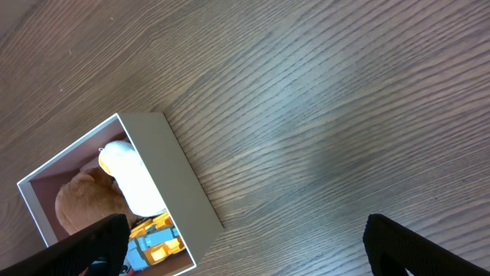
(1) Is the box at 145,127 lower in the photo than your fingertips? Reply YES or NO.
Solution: NO.
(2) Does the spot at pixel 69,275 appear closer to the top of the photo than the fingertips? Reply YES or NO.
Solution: NO.
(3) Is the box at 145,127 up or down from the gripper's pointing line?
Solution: It's down in the gripper's frame.
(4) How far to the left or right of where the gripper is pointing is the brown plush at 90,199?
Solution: 20.4 centimeters left, approximately.
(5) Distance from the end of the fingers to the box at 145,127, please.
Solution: I'd put it at 24.8 centimeters.
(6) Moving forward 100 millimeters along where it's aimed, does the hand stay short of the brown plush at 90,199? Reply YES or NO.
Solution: YES
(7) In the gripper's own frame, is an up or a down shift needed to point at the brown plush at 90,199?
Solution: Shift down.
